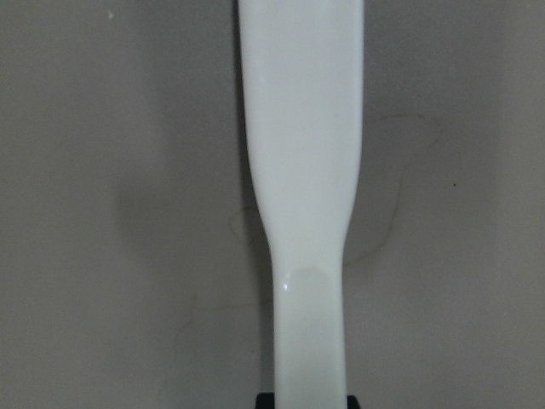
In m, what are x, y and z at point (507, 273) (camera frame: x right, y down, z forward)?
(0.116, 0.035, 0.195)

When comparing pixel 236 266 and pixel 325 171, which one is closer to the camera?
pixel 325 171

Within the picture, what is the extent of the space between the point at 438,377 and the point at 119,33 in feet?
0.75

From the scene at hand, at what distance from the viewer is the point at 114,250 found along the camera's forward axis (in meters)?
0.19

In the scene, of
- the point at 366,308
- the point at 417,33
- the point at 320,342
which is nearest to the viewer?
the point at 320,342

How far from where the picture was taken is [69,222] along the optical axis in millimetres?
190

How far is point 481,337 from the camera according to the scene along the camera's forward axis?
0.20 meters

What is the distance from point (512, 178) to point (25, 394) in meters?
0.27

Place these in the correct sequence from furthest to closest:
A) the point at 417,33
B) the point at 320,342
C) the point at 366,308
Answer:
1. the point at 366,308
2. the point at 417,33
3. the point at 320,342

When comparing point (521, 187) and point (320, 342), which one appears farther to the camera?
point (521, 187)

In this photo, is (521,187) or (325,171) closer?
(325,171)

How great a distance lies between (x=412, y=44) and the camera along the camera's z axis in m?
0.18

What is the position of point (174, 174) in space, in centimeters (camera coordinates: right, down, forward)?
(-4.7, -1.4, 18.6)

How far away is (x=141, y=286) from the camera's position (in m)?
0.20

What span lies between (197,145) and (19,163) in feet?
0.28

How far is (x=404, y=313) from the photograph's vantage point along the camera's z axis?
0.651 ft

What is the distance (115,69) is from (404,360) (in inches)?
7.85

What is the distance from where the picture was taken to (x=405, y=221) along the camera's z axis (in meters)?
0.19

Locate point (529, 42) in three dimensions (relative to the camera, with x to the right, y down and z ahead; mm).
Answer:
(115, -72, 176)

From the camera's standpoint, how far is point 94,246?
0.19 meters

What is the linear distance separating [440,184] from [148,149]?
0.14 meters

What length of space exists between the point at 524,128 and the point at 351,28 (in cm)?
10.1

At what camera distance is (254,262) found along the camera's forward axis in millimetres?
193
